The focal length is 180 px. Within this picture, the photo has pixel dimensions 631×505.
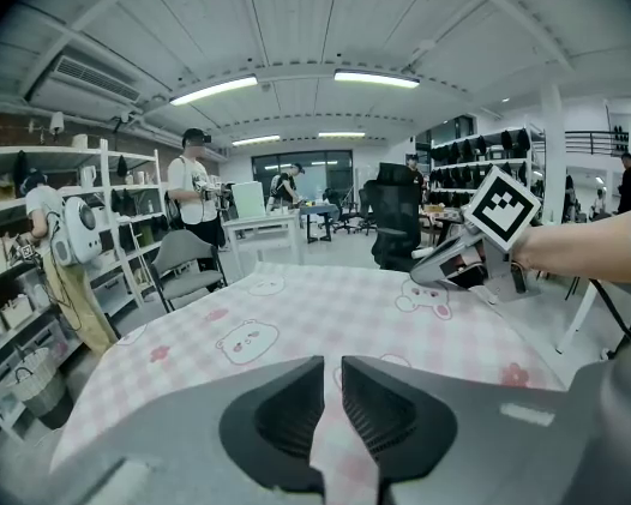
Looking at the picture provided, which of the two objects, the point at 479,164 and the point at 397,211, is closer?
the point at 397,211

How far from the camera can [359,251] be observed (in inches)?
117.34

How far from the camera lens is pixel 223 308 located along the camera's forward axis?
30.4 centimetres

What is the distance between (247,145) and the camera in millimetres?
4921

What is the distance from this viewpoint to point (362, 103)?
3146mm

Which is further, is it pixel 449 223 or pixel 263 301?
pixel 449 223

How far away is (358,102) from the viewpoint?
3113mm

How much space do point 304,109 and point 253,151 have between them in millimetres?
2205

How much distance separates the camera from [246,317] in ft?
0.909

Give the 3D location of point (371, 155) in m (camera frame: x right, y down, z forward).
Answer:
(1.642, -2.979, 5.039)

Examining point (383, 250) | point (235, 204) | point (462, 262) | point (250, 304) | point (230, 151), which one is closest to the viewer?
point (462, 262)

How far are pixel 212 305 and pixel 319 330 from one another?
0.220 m

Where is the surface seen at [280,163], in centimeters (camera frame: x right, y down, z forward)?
(-105.6, -262.3, 509.5)

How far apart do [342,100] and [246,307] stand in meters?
4.231

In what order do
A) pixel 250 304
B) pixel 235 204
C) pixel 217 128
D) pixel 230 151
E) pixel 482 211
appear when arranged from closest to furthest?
1. pixel 482 211
2. pixel 250 304
3. pixel 235 204
4. pixel 217 128
5. pixel 230 151

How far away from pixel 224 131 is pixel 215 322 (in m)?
5.084

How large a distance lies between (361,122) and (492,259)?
5.226 meters

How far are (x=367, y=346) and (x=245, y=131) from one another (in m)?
5.152

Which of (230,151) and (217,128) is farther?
(230,151)

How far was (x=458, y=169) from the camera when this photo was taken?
231.3 centimetres

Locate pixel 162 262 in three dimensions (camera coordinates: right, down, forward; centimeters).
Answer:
(-116.8, 5.2, 116.9)

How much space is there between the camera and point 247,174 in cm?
522.0

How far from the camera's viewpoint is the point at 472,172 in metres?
2.063
